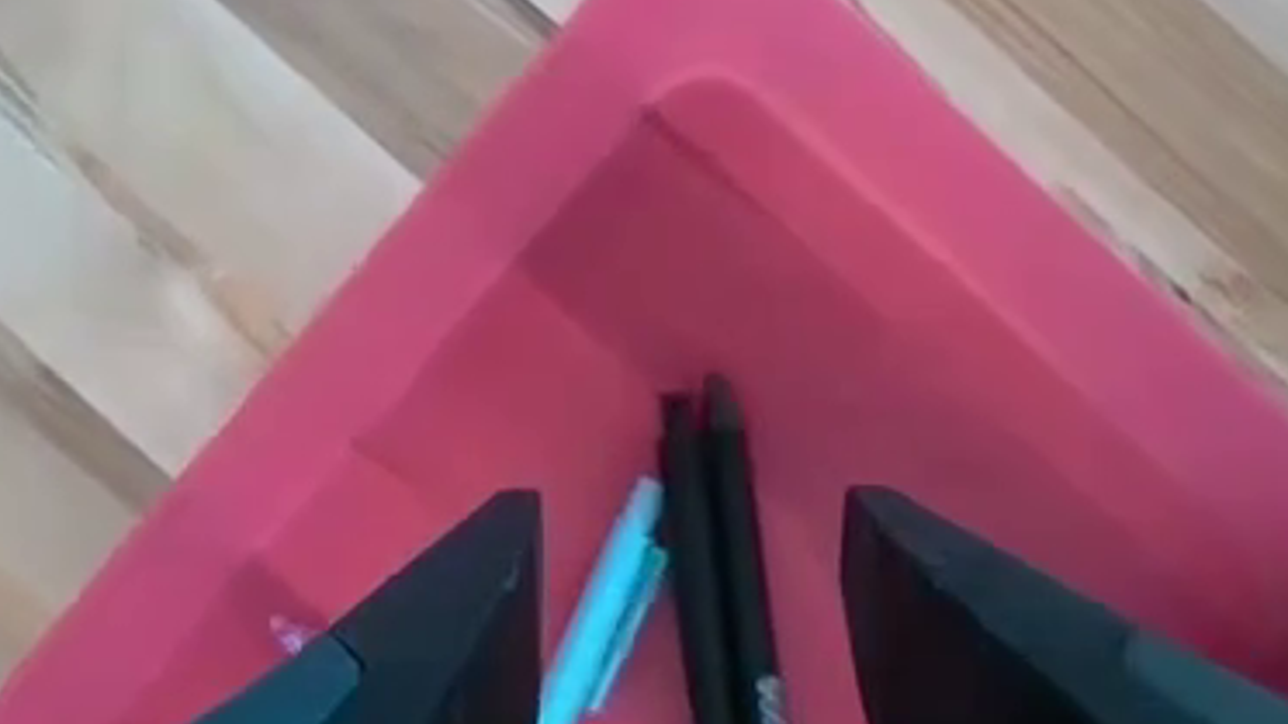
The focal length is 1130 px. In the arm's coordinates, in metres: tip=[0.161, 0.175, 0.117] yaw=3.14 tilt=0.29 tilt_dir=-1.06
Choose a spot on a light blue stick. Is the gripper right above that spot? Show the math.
Light blue stick: at (607, 607)
Where the gripper would land: (740, 364)
Offset right in the picture ≈ -0.027 m
Offset up in the picture ≈ -0.052 m
Picture right, in the arm's axes = (cos(yaw), sin(yaw)) = (cos(3.14), sin(3.14)) = (-1.000, 0.002)
Picture up, in the arm's axes = (-sin(yaw), cos(yaw)) = (-0.002, -1.000)
Move = offset right · picture right + offset up · picture up = -0.027 · (-1.000, 0.002) + (-0.052) · (-0.002, -1.000) = (0.027, 0.052) m
New position = tip + move = (0.161, 0.175) + (0.027, 0.052) = (0.188, 0.227) m
Length of the move = √(0.027² + 0.052²) = 0.059 m
Lined up (within 0.02 m)? 0.059 ≥ 0.02, so no
